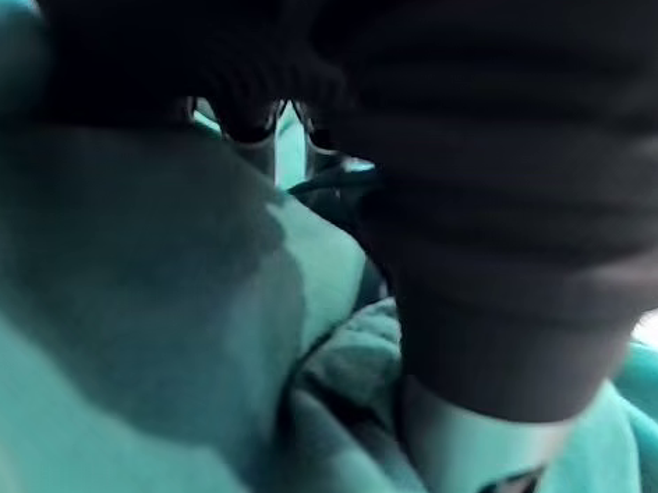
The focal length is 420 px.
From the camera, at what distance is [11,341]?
6.5 cm

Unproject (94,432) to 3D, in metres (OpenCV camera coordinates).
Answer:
(-0.037, 0.029, 0.062)

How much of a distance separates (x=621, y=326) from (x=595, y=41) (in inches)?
1.26

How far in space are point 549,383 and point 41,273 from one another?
80 mm

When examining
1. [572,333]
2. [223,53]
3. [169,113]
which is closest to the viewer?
[572,333]

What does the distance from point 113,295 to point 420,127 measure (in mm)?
58

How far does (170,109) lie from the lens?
0.106 metres

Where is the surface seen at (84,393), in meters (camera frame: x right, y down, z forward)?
(-0.042, 0.025, 0.068)

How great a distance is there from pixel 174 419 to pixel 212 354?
0.011m

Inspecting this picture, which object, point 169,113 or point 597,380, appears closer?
point 597,380

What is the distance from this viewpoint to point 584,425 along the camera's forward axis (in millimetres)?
87

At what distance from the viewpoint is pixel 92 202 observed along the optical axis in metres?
0.079

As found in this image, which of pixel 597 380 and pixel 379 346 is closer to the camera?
pixel 597 380

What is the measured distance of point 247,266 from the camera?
87 millimetres

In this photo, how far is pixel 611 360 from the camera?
0.172ft

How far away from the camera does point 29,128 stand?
73mm

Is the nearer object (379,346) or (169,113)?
(379,346)

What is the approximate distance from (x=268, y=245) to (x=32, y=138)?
49mm

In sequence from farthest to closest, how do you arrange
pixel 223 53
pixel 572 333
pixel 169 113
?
pixel 169 113 > pixel 223 53 > pixel 572 333

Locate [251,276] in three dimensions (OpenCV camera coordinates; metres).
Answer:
(-0.016, 0.006, 0.085)

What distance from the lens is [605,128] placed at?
5.1cm

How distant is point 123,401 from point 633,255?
0.243ft

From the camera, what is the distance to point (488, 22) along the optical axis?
0.047m
